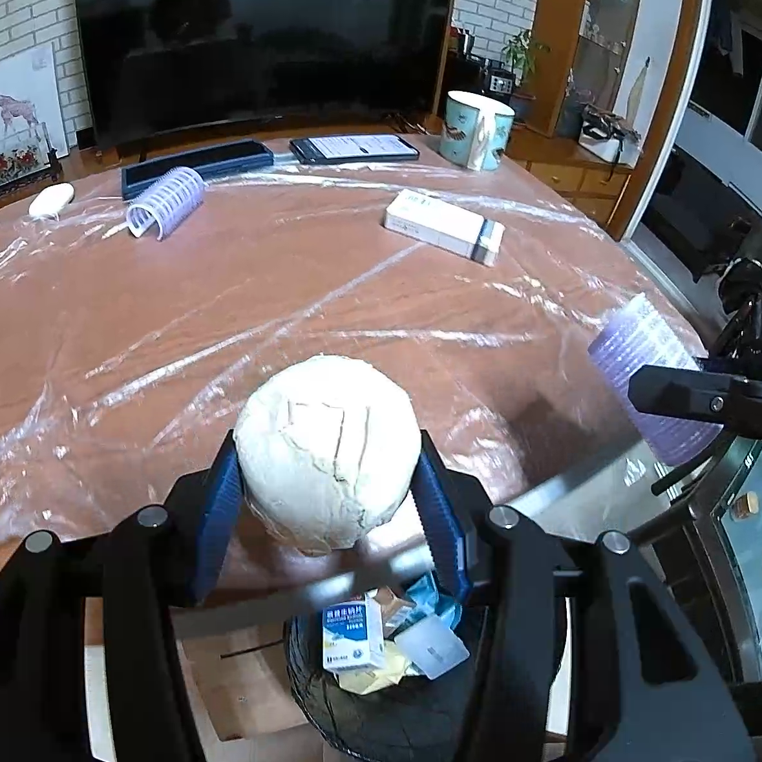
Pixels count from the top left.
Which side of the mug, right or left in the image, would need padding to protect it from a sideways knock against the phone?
left
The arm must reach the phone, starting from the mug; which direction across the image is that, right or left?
left
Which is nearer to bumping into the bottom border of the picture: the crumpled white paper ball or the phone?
the crumpled white paper ball
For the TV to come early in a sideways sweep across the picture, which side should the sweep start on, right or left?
left
